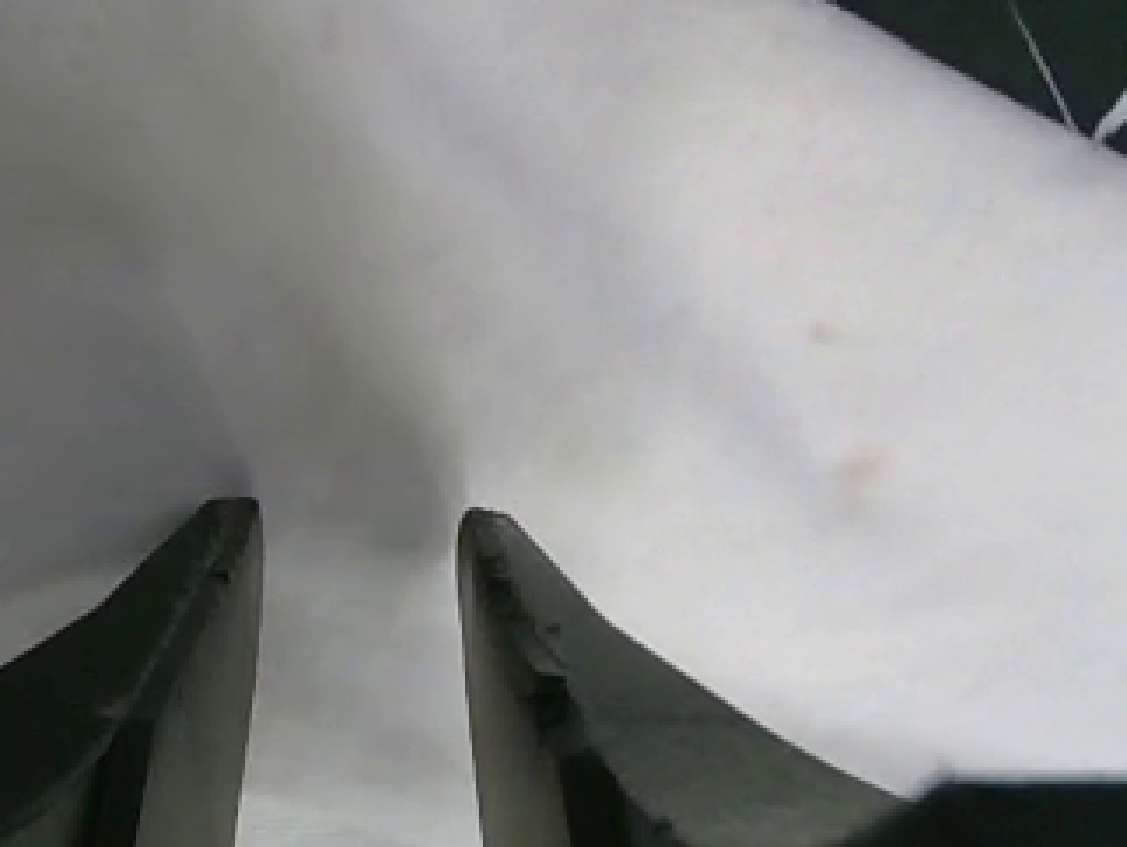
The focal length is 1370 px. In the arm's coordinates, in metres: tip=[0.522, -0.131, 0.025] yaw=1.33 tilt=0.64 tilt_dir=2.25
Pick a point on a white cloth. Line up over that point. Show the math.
White cloth: pixel (173, 127)
Where the gripper would land: (334, 517)
Error right in the picture ≈ -0.017 m
Error up in the picture ≈ 0.045 m
Picture right, in the arm's axes = (cos(yaw), sin(yaw)) = (cos(1.33), sin(1.33)) = (0.238, 0.971)
Picture up, in the arm's axes = (-sin(yaw), cos(yaw)) = (-0.971, 0.238)
Move = error right × picture right + error up × picture up = -0.017 × (0.238, 0.971) + 0.045 × (-0.971, 0.238) = (-0.048, -0.006) m
Goal = tip + move = (0.522, -0.131) + (-0.048, -0.006) = (0.474, -0.137) m
Distance to move = √((-0.048)² + (-0.006)²) = 0.048 m
Lined up to begin with (within 0.02 m)? 0.048 ≥ 0.02, so no
